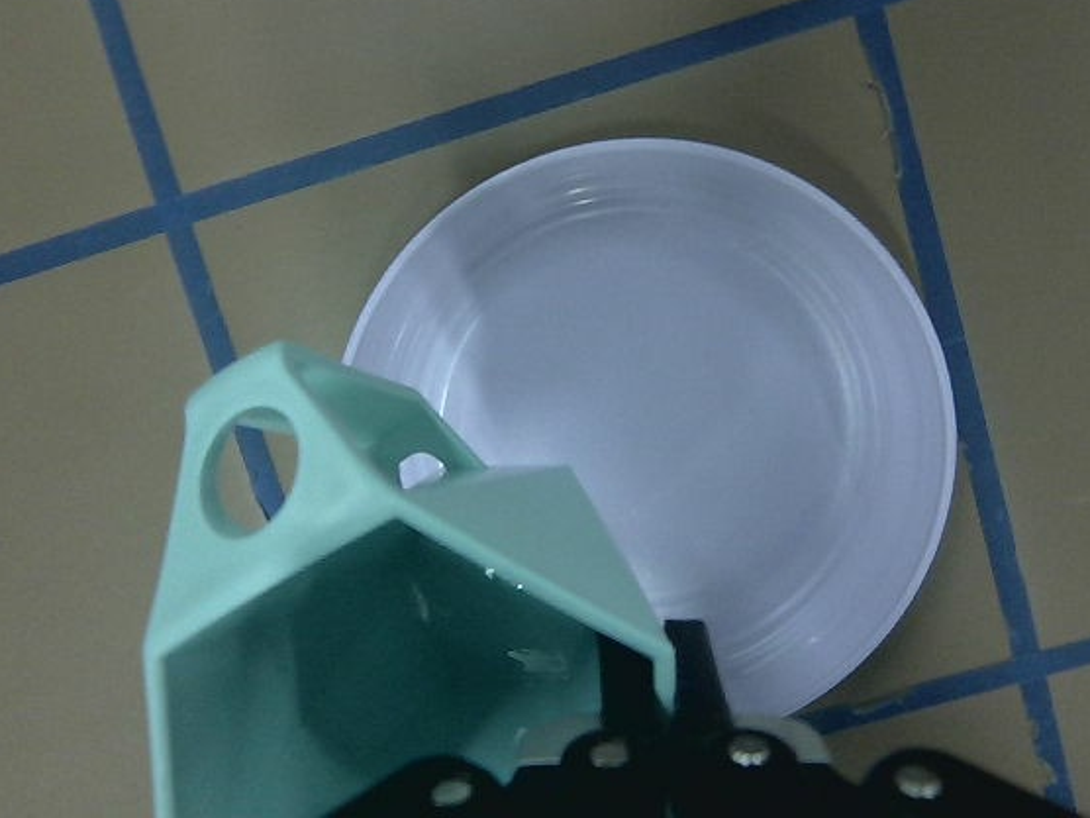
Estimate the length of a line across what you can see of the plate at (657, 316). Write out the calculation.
Real size: about 19.1 cm
Edge pixels: (482, 185), (922, 577)
Size in pixels = sqrt((922 - 482)^2 + (577 - 185)^2) = 589 px
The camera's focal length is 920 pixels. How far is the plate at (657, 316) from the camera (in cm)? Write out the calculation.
Depth = focal length * real size / size in pixels = 920 * 19.1 / 589 = 29.8 cm
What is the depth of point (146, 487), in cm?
33.4
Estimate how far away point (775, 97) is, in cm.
30.0
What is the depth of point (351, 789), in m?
0.17
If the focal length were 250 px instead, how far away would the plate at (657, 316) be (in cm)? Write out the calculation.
Depth = focal length * real size / size in pixels = 250 * 19.1 / 589 = 8.1 cm
